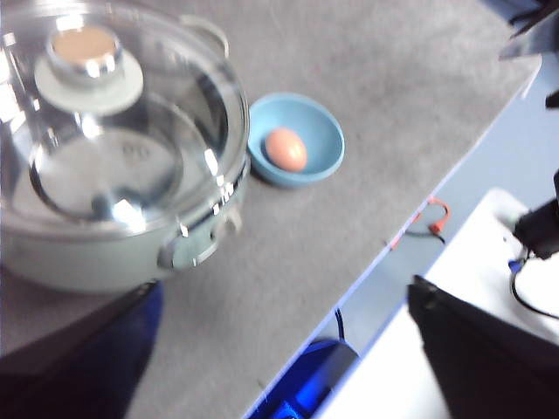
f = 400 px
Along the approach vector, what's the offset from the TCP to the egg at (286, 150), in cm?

Approx. 33.6 centimeters.

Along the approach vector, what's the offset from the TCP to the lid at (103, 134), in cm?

Approx. 26.3 centimeters.

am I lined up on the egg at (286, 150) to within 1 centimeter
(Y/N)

N.

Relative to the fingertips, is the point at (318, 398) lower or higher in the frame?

Lower.

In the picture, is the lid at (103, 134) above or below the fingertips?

Above.

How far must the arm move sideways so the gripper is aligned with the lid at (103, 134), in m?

Left: 0.173 meters.

